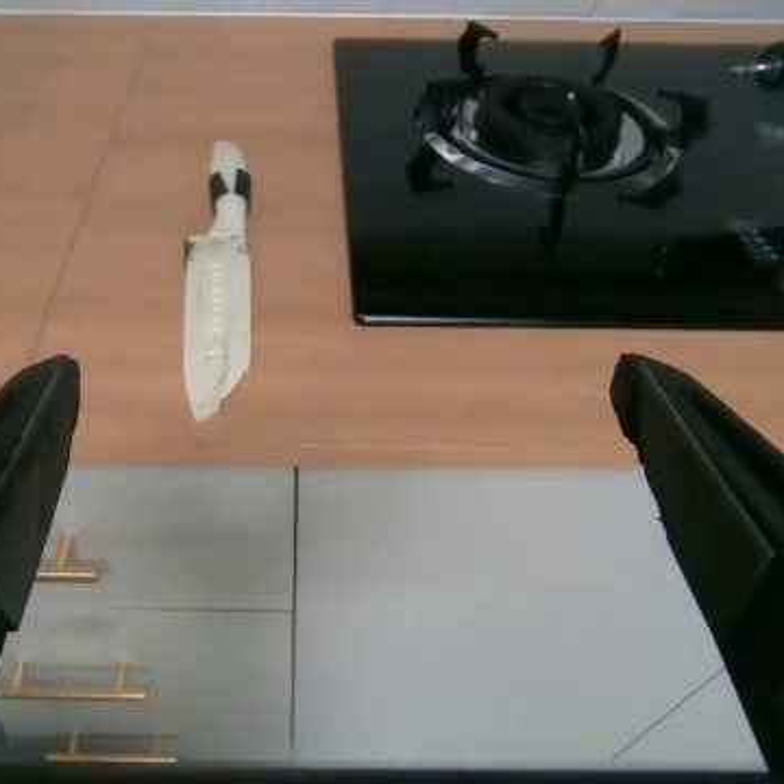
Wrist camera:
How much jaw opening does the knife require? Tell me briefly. To grasp the knife, the gripper must open about 4.2cm.
